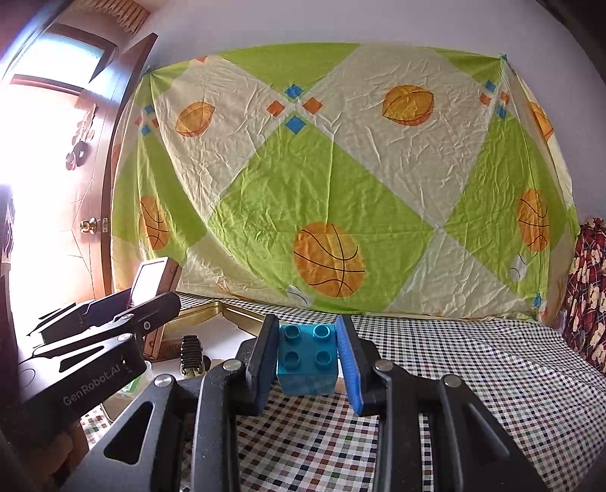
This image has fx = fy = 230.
From the camera, how far is the spot at pixel (444, 178)?
Answer:
416 mm
Give me the range from the camera to the spot at pixel (366, 124).
Answer:
436 mm
From where this photo was taken, how far away is the spot at pixel (435, 115)?
Answer:
400 mm
Check whether the distance from the camera to the spot at pixel (464, 123) exceeds 240 mm.
Answer:
yes
Tell me the distance from the camera to the spot at pixel (464, 269).
Answer:
427 mm
What's the camera's distance to the spot at pixel (288, 204)?
Answer:
487 mm
